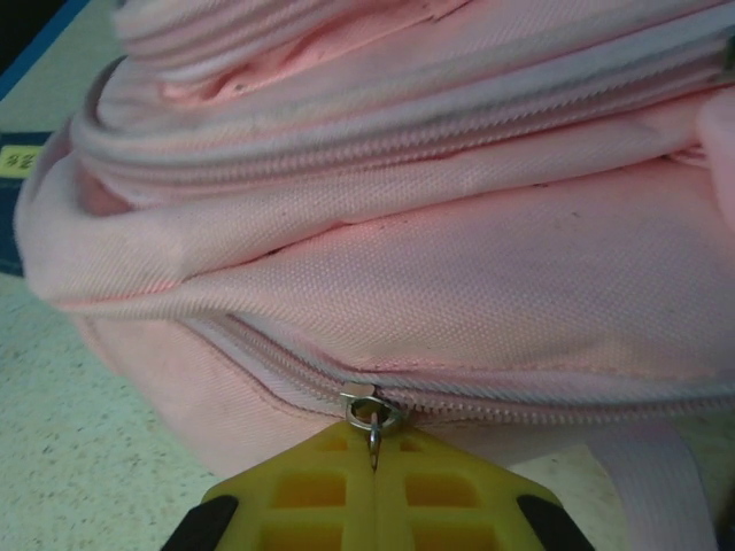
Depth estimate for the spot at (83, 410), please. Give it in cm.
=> Approx. 28.2 cm.
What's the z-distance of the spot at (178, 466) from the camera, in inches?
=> Approx. 9.6 in.
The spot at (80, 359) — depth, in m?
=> Approx. 0.300 m.
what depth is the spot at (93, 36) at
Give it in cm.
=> Approx. 48.3 cm.
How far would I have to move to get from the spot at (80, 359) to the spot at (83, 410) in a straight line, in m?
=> Approx. 0.036 m.
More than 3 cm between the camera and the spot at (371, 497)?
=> Yep.
